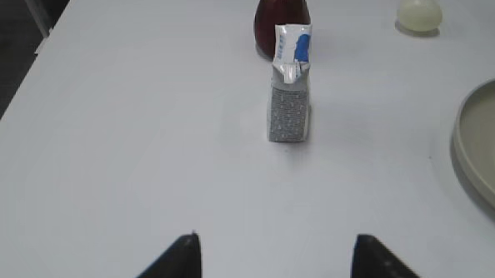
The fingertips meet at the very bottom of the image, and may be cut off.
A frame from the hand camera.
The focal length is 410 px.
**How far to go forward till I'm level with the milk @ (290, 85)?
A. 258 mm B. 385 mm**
A

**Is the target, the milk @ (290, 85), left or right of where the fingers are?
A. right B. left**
A

